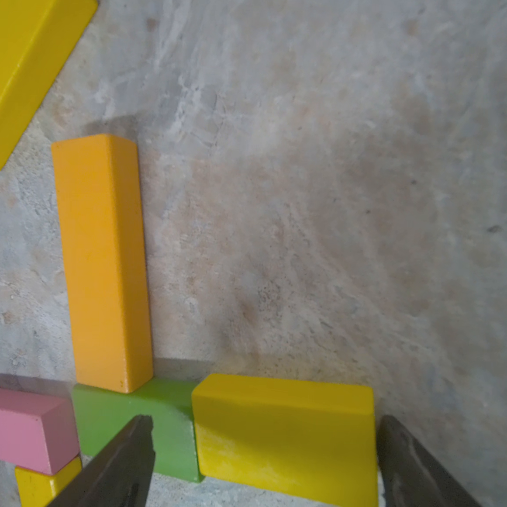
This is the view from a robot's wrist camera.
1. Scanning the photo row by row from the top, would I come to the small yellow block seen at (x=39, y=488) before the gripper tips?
no
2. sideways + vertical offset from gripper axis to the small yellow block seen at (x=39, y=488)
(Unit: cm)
left by 10.8 centimeters / down by 6.8 centimeters
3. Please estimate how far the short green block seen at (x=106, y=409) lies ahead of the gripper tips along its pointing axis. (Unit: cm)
about 1.9 centimeters
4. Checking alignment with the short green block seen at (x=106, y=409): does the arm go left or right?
left
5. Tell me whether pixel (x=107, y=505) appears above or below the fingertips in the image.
below
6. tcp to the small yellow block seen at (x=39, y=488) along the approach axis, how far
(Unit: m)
about 0.018 meters
